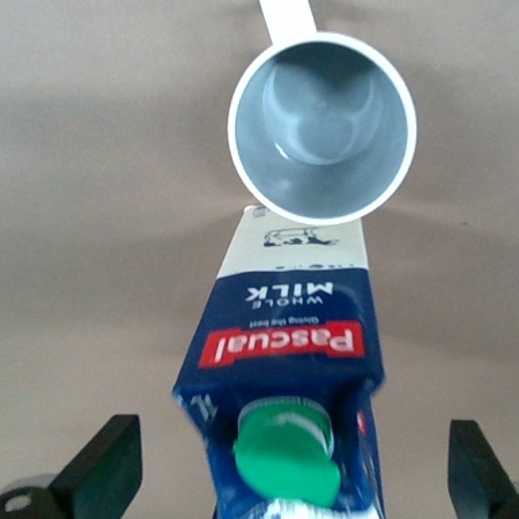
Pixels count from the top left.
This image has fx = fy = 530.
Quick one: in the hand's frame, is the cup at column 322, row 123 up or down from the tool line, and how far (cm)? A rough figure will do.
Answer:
12 cm up
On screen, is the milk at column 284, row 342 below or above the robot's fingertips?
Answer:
above
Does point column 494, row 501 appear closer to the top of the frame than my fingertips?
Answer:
no
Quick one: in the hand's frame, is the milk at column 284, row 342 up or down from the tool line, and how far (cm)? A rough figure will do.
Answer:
3 cm up
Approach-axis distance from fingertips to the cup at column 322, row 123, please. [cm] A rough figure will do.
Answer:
16 cm
